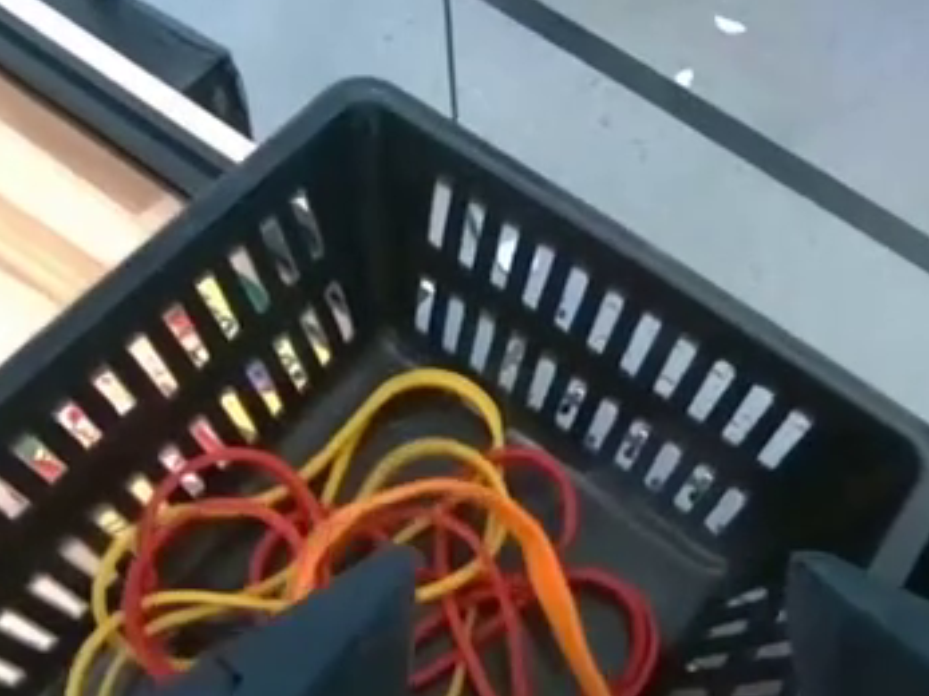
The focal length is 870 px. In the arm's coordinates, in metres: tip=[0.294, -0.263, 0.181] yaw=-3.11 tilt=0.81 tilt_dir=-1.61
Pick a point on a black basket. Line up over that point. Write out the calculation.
Black basket: pixel (392, 252)
Spot straight below the gripper: (580, 649)
Gap right in the picture ~ -0.035 m
Gap up in the picture ~ 0.069 m
Picture right, in the arm's axes = (cos(yaw), sin(yaw)) = (cos(-3.11), sin(-3.11)) = (-1.000, -0.032)
Picture up, in the arm's axes = (-sin(yaw), cos(yaw)) = (0.032, -1.000)
Move = gap right * picture right + gap up * picture up = -0.035 * (-1.000, -0.032) + 0.069 * (0.032, -1.000) = (0.037, -0.068) m
Target = tip + move = (0.294, -0.263) + (0.037, -0.068) = (0.331, -0.331) m
Distance to move = sqrt(0.037**2 + (-0.068)**2) = 0.077 m
Already lined up (within 0.02 m)? 0.077 >= 0.02, so no
